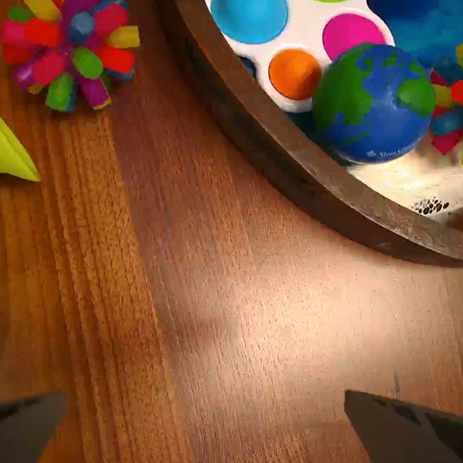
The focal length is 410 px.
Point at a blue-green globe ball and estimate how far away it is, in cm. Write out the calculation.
Pixel: (373, 99)
Edges: (332, 153), (411, 58)
Apparent size = sqrt((411 - 332)^2 + (153 - 58)^2) = 124 px
True size: about 6.1 cm
Depth = focal length * true size / apparent size = 410 * 6.1 / 124 = 20.2 cm
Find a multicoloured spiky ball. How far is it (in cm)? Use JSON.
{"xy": [66, 40], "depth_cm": 19.7}
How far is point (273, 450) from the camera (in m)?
0.259
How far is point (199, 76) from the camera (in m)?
0.234
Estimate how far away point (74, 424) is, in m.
0.250
